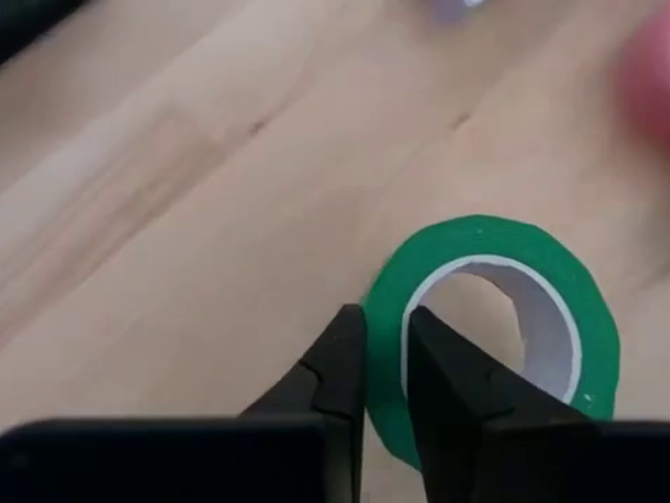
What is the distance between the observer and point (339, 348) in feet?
0.265

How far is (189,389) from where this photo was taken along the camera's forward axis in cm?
14.4

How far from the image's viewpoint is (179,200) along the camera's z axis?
0.526ft

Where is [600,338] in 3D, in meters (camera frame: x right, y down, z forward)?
(0.064, 0.021, 0.106)

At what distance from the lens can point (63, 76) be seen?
0.573 ft

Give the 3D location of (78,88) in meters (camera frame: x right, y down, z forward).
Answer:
(-0.097, -0.062, 0.173)

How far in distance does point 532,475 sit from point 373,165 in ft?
0.419

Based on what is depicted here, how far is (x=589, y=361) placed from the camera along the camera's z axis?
105 mm

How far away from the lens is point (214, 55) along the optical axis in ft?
0.574

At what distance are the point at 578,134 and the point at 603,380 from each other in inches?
3.77

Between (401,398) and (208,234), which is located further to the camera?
(208,234)

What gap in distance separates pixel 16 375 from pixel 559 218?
7.36 inches

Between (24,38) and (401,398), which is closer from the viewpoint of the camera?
(401,398)

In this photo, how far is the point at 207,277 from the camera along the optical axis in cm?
15.3

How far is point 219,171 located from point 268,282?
0.045 meters

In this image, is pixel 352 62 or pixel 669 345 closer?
pixel 669 345

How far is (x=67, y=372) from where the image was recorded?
0.481 feet
